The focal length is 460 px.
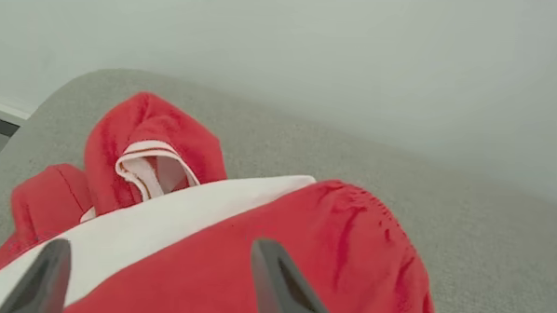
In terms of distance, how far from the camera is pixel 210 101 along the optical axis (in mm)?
411

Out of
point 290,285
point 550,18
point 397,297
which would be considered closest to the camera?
point 290,285

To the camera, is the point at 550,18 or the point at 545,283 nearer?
the point at 545,283

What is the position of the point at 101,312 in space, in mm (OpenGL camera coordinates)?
(-77, -69, -188)

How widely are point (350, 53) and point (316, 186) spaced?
0.322m

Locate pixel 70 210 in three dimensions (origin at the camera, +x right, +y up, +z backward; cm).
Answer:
(-12.4, -3.2, -25.7)

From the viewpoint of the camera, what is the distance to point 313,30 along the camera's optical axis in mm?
531

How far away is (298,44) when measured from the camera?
1.786ft

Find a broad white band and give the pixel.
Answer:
(139, 228)

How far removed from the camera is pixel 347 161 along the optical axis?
401 mm

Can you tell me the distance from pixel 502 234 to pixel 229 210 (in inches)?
9.82

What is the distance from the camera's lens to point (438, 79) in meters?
0.554

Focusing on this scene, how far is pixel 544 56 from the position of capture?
526mm

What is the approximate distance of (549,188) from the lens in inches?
24.99

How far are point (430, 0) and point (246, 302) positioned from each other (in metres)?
0.394

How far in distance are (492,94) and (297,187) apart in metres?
0.381

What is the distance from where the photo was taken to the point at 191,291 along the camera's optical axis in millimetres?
202

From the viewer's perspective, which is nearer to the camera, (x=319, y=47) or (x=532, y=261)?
(x=532, y=261)
